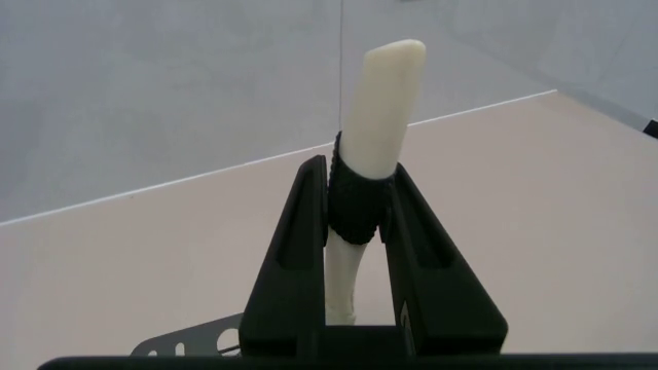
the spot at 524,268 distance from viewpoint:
16.8 inches
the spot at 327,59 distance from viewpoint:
21.1 inches
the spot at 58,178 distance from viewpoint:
18.2 inches
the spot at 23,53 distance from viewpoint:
14.5 inches
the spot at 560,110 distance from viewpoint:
28.1 inches
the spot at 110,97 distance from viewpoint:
16.9 inches
